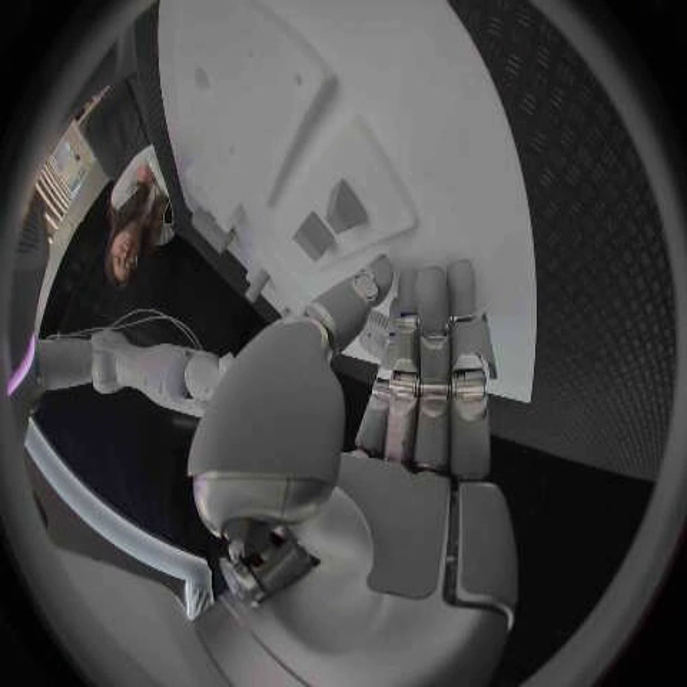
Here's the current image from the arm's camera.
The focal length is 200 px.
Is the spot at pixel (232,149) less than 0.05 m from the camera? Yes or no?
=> No
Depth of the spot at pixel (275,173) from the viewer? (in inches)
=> 4.2 in
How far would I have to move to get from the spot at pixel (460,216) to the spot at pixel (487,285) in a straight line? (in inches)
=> 1.5 in
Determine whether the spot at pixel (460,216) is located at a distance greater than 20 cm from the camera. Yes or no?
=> No
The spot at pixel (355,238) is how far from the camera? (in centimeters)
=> 12.0 cm
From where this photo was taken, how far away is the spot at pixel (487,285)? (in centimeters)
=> 9.5 cm
